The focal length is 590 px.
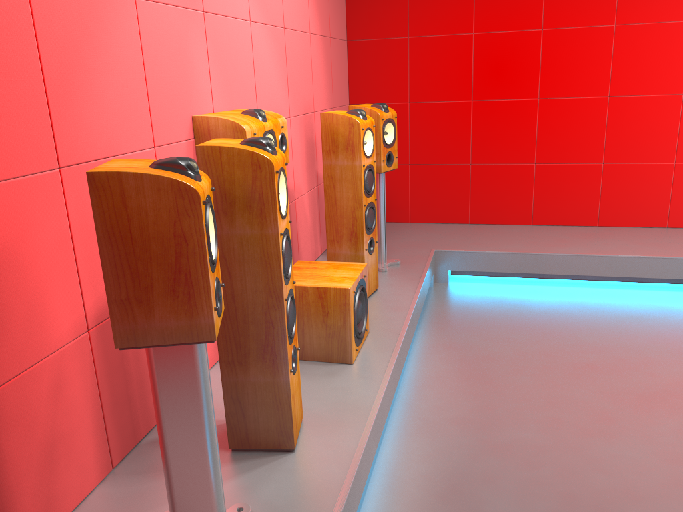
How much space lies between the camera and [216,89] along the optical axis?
2.59m

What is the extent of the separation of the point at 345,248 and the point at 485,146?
2.01 metres

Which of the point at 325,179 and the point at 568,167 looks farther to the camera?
the point at 568,167

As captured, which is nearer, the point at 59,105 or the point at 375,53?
the point at 59,105

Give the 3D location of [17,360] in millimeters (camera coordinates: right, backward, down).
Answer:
(-847, -1547, 273)

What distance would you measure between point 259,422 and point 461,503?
78 cm

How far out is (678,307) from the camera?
146 inches

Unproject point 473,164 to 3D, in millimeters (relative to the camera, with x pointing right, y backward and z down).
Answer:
(1070, -4806, -745)

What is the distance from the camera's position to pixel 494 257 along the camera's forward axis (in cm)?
417

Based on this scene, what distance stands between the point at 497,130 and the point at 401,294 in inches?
77.0

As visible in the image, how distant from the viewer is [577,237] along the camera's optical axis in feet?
14.6

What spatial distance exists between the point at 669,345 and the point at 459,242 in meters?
1.62

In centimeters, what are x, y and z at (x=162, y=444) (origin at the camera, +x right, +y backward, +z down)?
(-46, -151, 48)

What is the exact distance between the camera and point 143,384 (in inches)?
83.2

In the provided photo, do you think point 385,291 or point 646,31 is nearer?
point 385,291

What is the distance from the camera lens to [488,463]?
7.57ft

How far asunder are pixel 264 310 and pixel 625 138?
3691mm

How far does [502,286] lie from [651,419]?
174 cm

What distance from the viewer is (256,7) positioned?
2984 mm

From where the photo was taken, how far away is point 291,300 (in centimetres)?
198

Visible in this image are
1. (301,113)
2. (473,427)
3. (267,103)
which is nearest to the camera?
(473,427)

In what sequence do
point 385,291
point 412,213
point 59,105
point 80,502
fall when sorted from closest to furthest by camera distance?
point 59,105
point 80,502
point 385,291
point 412,213

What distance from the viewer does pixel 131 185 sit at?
49.2 inches
